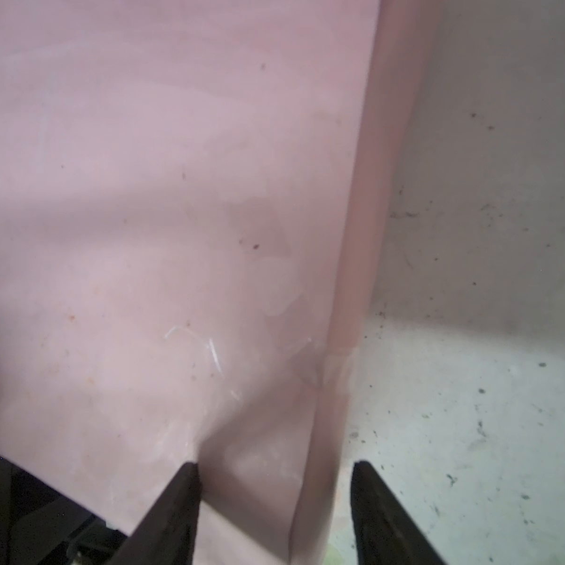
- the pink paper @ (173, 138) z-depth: 7.8 centimeters.
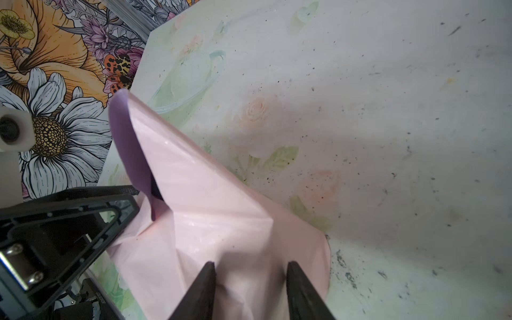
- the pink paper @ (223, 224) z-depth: 9.3 centimeters.
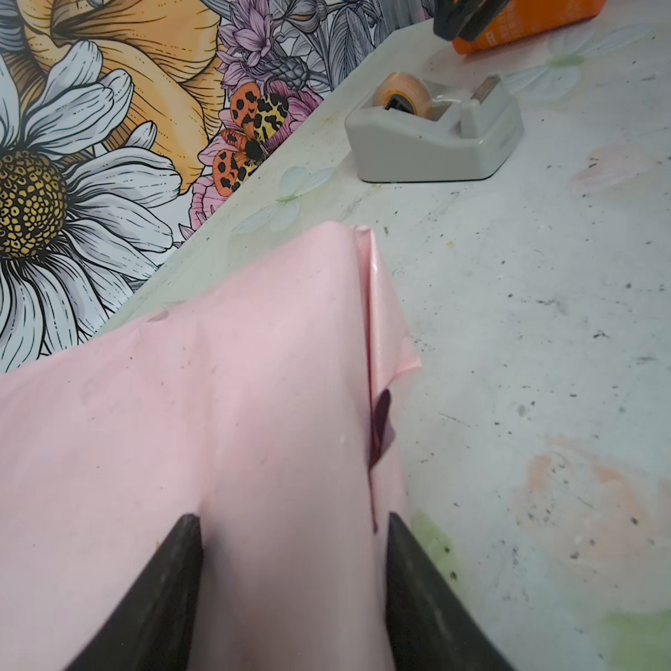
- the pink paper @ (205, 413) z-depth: 11.8 centimeters.
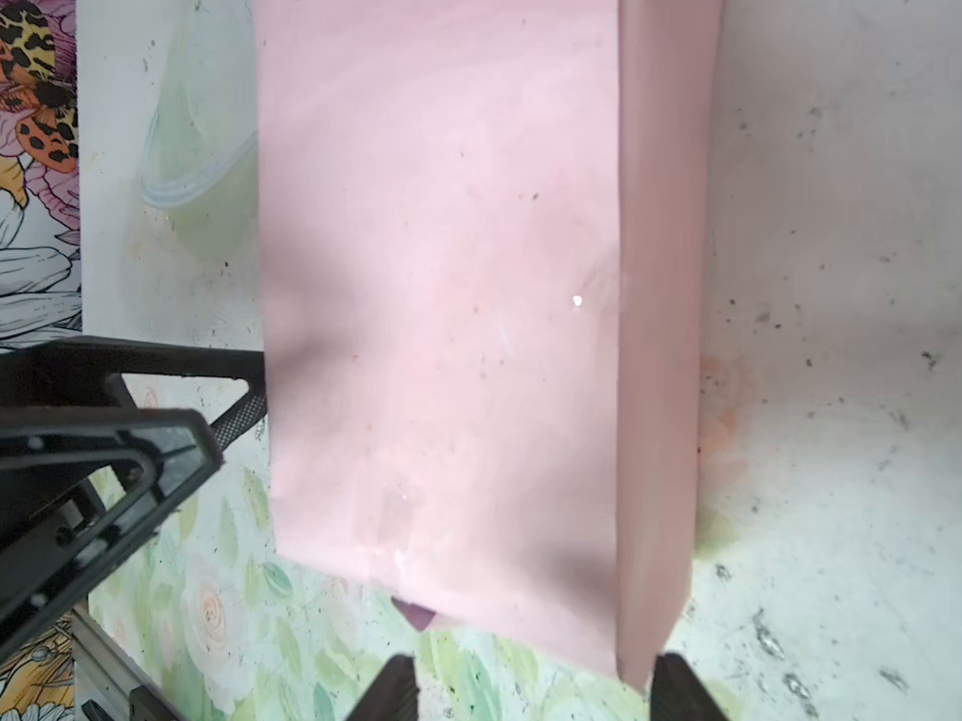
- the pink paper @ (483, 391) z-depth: 12.7 centimeters.
